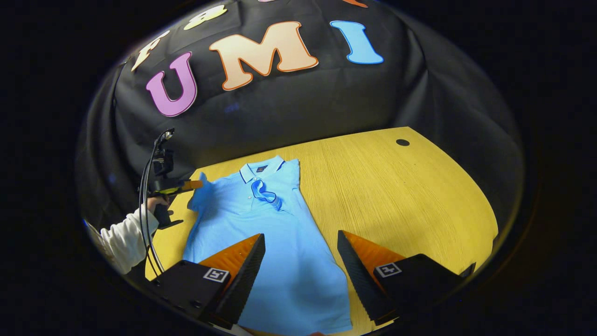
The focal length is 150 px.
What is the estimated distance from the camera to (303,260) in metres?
0.239

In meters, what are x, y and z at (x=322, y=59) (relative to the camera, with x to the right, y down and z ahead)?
(0.088, -0.471, 0.397)

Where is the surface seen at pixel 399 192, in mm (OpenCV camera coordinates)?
(252, 59, 312)

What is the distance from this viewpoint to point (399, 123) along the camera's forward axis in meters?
0.581

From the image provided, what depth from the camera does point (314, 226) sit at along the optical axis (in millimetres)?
293

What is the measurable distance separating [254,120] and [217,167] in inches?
11.91

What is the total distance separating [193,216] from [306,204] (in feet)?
1.244

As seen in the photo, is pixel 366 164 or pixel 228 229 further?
pixel 366 164

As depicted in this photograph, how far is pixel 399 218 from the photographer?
25.8 cm

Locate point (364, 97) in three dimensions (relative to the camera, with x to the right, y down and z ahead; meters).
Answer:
(0.265, -0.346, 0.497)

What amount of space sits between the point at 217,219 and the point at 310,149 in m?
0.422

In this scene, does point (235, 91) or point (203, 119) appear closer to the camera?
point (235, 91)

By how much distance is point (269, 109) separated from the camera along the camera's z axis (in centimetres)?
51.0

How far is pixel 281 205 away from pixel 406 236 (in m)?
0.305

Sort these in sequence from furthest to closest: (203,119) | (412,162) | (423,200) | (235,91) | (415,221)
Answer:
(203,119) → (235,91) → (412,162) → (423,200) → (415,221)

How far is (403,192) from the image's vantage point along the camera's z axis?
30.7 cm

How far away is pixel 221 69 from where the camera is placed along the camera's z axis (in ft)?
1.195

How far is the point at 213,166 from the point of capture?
0.635 meters

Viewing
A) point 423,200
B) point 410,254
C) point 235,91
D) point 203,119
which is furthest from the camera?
point 203,119

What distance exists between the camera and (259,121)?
0.537 meters

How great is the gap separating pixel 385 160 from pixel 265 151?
469mm

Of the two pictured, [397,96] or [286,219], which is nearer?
[286,219]

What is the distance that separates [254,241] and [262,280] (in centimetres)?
19.2
